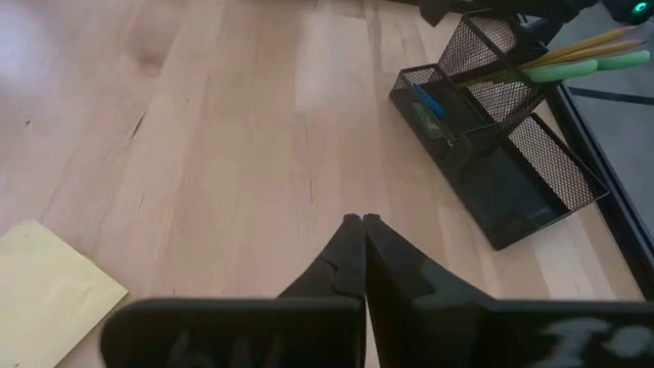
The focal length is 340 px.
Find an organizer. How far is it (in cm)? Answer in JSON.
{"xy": [523, 183], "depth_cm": 35.7}
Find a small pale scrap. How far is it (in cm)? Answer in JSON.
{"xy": [59, 294], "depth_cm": 20.8}
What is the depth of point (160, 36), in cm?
37.5
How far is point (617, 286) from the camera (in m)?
0.314
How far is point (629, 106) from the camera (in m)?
2.056
